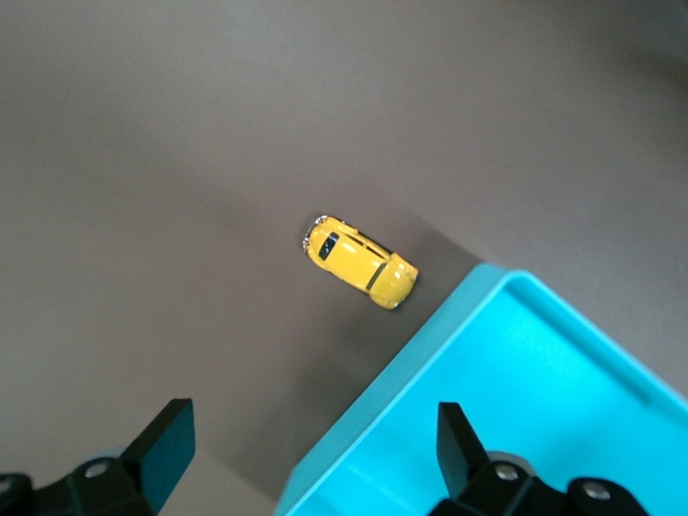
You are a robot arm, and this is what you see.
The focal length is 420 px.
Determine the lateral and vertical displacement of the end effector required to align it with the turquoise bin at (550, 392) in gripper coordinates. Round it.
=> 22 cm to the right, then 10 cm down
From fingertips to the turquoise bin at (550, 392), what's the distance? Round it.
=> 34 cm
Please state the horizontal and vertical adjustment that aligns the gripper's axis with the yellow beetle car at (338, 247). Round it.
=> 1 cm to the right, then 5 cm up
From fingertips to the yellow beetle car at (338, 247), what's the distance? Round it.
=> 22 cm
